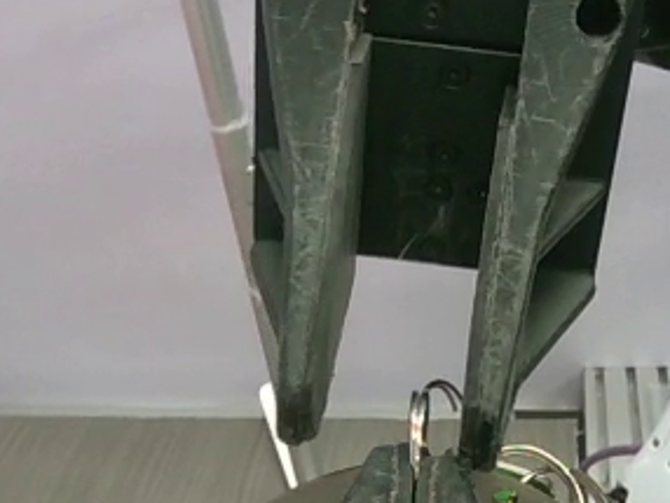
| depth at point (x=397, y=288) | 33 in |
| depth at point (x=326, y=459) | 32 in |
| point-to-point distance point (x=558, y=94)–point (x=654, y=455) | 17 in |
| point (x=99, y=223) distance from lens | 34 in |
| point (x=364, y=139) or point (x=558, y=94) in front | point (x=558, y=94) |
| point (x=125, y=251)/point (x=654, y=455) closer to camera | point (x=654, y=455) |
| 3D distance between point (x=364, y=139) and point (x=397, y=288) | 25 in |
